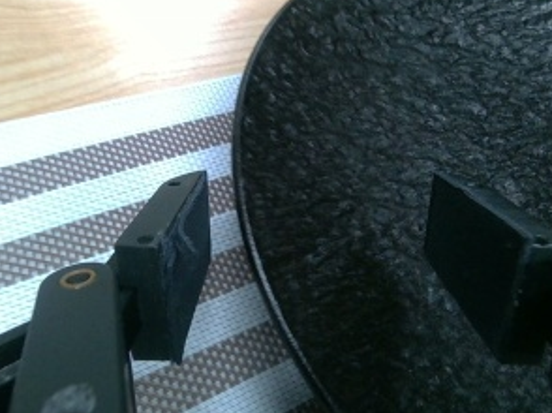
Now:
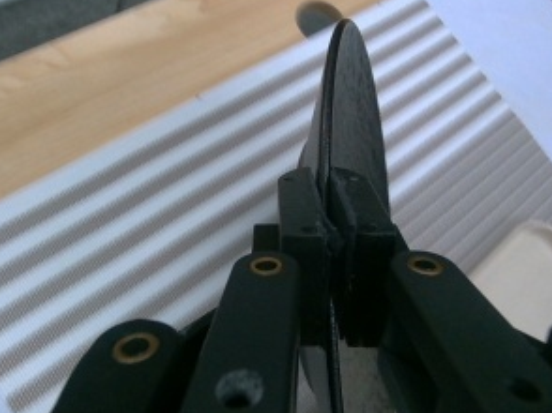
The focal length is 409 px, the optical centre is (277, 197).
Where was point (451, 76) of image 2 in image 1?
out of view
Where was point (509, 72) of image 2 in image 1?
out of view
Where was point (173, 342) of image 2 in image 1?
on the gripper
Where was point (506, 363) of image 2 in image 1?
on the gripper
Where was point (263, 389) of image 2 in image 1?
on the gripper
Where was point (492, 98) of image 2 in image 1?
out of view
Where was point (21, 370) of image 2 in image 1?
out of view
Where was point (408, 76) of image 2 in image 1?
out of view
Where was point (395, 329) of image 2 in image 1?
on the gripper
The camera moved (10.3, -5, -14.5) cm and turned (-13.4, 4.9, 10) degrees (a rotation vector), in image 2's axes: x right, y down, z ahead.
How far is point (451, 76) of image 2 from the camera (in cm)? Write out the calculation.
Same point in image 1: out of view, so can't triangulate
Estimated depth ≈ 37.6 cm
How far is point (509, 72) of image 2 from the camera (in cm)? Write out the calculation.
Same point in image 1: out of view, so can't triangulate
Estimated depth ≈ 39.4 cm
